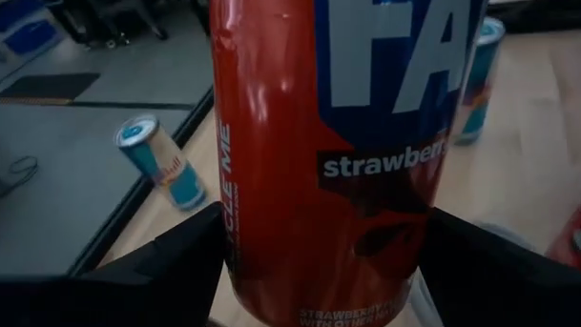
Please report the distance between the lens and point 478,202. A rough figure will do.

32 cm

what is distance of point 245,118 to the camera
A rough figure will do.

7 cm

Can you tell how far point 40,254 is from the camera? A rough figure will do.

167 cm

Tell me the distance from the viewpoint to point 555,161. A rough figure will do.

33 cm

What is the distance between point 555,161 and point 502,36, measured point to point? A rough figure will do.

15 cm

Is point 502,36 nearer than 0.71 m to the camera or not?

yes

